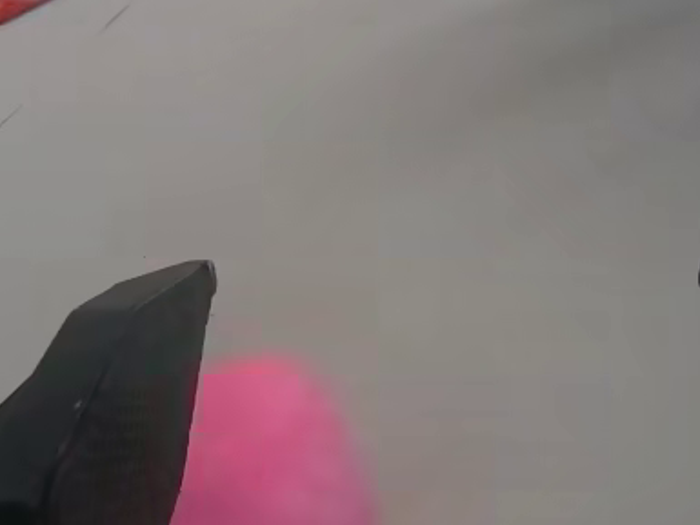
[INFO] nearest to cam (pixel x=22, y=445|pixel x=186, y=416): Pixel x=22, y=445.
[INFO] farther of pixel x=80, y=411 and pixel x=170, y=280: Pixel x=170, y=280.
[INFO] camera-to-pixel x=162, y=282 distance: 90 millimetres.
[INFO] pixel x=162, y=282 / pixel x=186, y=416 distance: 17 millimetres.
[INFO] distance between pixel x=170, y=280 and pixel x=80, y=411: 29 millimetres.
